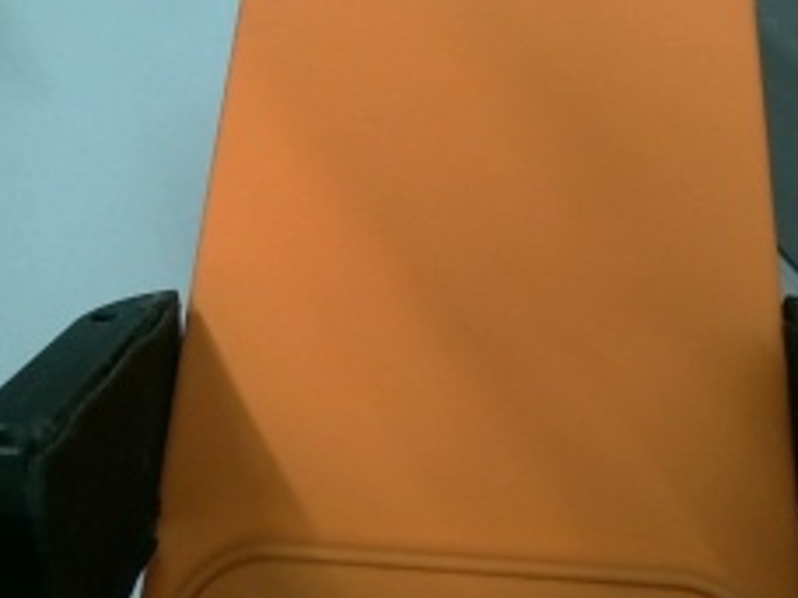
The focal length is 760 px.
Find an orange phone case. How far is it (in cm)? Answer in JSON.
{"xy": [477, 445], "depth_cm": 7.9}
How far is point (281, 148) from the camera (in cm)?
9.0
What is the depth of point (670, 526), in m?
0.076
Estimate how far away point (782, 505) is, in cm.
7.7
